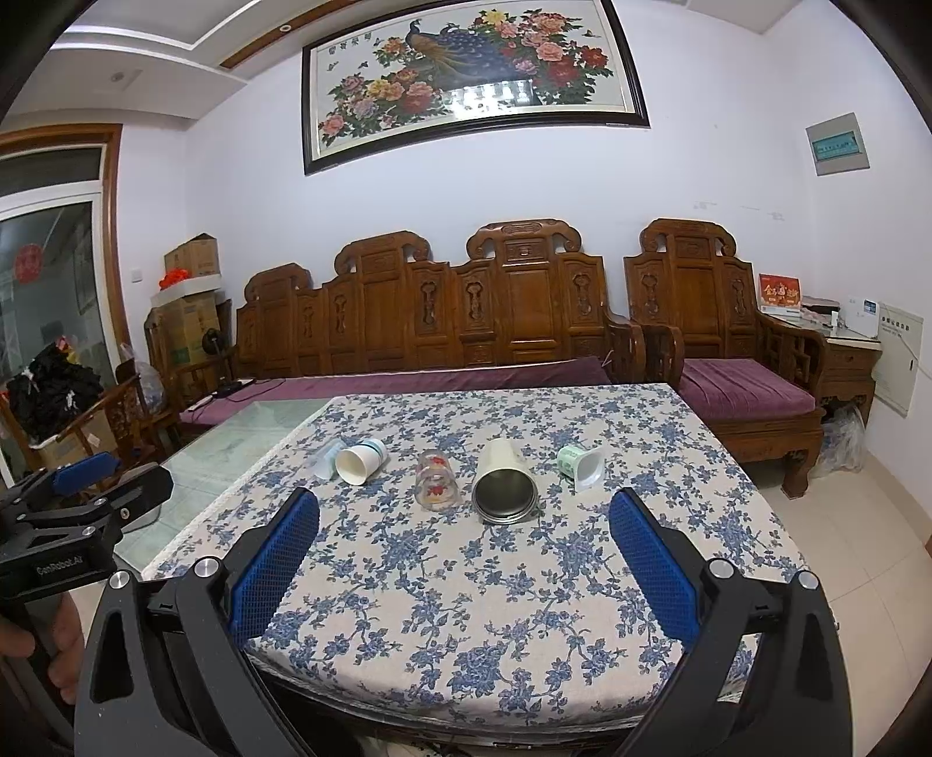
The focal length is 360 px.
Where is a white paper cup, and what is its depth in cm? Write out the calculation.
Location: (364, 458)
Endpoints: (349, 447), (374, 473)
Apparent size = √((374 − 349)² + (473 − 447)²) = 36 px
True size ≈ 6.3 cm
Distance = focal length × true size ÷ apparent size = 360 × 6.3 ÷ 36 = 63.0 cm
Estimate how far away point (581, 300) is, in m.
1.502
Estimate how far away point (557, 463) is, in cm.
57.7
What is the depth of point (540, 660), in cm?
27.5
